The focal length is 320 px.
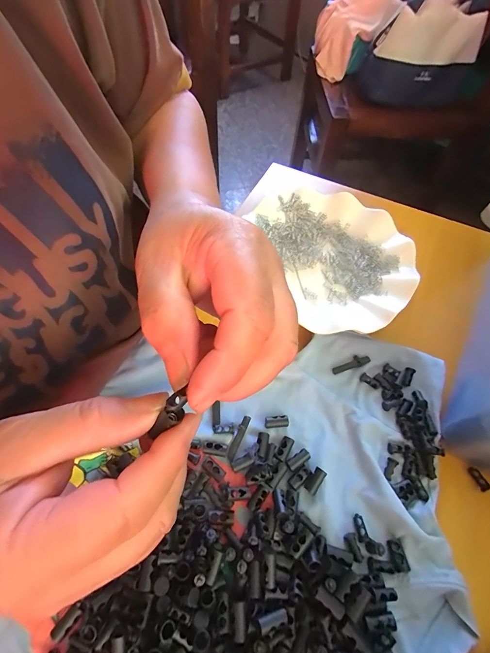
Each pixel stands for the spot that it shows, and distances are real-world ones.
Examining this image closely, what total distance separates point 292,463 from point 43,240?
0.704 ft

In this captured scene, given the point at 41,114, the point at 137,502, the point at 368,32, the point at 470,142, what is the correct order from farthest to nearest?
the point at 470,142, the point at 368,32, the point at 41,114, the point at 137,502

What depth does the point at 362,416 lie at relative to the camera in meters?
0.259

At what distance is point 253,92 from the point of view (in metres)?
1.652

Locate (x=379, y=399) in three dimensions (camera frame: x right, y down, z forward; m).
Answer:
(0.113, 0.062, 0.270)

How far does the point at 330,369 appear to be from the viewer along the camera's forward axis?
28.2 cm

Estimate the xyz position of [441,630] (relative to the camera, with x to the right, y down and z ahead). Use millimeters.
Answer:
(121, 187, 196)

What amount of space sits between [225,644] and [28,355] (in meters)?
0.207

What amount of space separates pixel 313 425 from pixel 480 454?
0.392 ft

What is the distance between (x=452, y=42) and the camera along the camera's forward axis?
2.428ft

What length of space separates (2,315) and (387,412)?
11.09 inches

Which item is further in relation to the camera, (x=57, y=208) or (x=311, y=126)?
(x=311, y=126)

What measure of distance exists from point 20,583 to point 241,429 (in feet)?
0.539

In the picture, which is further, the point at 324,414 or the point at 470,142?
the point at 470,142

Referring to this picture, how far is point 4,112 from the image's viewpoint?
14.2 cm

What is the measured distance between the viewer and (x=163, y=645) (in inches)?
6.90

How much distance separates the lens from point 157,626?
0.588 feet

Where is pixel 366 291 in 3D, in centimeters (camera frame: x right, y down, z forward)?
(12.1, -3.5, 31.8)

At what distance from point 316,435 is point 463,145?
4.367 feet

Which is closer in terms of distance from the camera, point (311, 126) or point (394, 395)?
point (394, 395)

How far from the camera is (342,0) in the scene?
0.876 meters

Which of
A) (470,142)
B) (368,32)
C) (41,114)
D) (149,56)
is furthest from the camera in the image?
(470,142)

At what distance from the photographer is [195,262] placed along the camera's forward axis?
135 millimetres
